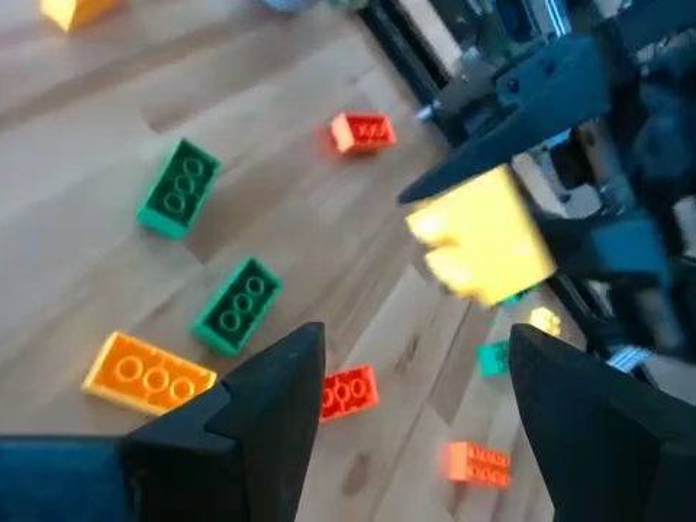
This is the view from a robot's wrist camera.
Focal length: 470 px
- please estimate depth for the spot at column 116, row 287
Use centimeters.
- 30.6 centimetres
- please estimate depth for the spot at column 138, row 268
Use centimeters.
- 31.9 centimetres
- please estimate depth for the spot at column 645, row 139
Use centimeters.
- 16.7 centimetres
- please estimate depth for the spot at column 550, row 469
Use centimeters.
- 8.5 centimetres
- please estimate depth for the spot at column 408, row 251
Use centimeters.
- 49.3 centimetres
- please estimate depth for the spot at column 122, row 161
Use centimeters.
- 33.5 centimetres
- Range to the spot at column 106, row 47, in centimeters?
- 35.5 centimetres
